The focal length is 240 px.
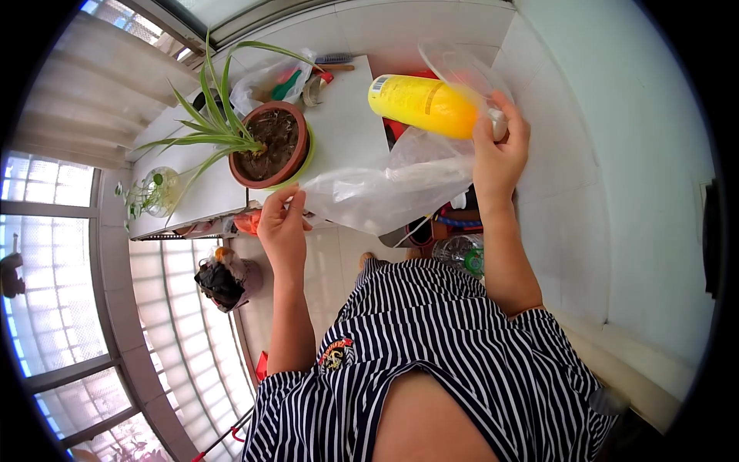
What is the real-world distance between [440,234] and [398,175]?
46.6 cm

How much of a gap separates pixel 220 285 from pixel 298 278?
1104mm

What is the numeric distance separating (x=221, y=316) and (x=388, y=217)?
149.7 centimetres

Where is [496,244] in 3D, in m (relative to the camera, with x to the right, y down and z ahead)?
(0.182, 0.008, 0.277)

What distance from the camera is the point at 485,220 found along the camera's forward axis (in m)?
0.273

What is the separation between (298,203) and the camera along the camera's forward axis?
33.1 cm

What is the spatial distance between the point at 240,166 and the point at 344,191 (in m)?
0.320

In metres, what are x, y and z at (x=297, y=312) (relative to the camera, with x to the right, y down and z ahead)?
(-0.092, 0.108, 0.327)

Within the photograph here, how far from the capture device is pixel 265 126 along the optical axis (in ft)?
1.535

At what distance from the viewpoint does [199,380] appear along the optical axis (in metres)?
1.010

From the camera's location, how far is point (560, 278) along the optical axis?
43.7 centimetres

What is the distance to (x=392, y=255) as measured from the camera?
129.8cm

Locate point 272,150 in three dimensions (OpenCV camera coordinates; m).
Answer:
(-0.190, -0.192, 0.462)

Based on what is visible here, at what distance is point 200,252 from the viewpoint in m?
1.224

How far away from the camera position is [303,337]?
1.097ft

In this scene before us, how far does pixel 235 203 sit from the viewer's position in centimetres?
58.9
